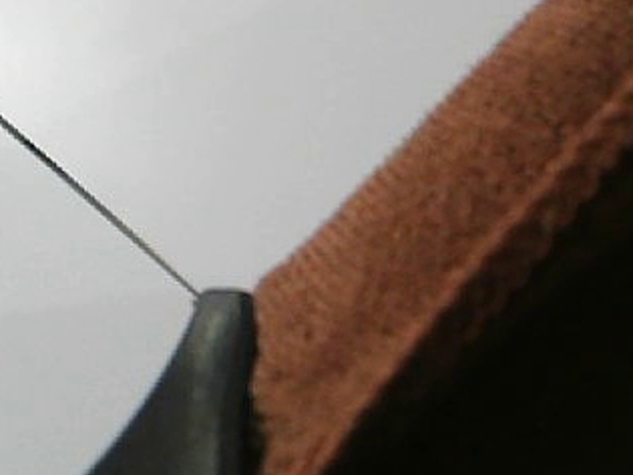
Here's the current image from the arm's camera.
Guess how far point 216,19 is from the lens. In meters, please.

Close to 0.857 m.

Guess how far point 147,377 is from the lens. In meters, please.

Close to 0.836 m.

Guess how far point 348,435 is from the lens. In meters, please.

Close to 0.087 m.

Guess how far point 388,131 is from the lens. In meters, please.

Close to 0.809 m.

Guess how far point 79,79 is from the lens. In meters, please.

Close to 0.880 m.

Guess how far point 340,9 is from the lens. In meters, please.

Close to 0.831 m.

